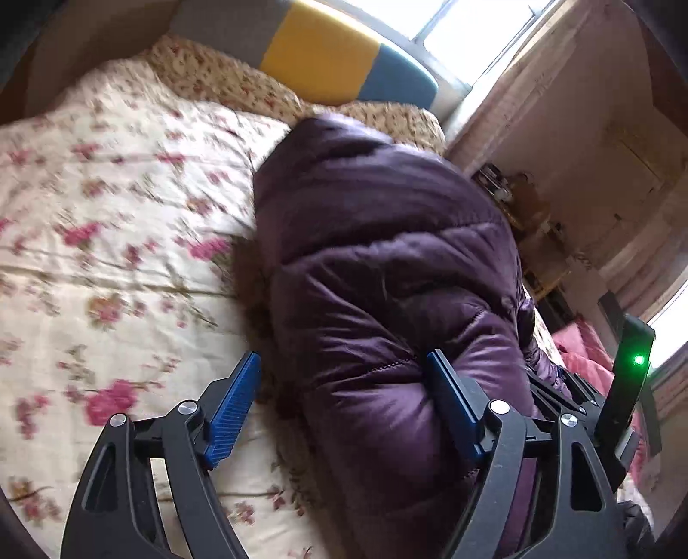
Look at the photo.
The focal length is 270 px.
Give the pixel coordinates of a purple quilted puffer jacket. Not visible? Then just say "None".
(386, 275)
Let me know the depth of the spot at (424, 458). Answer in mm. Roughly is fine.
78 mm.
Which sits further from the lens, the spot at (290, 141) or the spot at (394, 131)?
The spot at (394, 131).
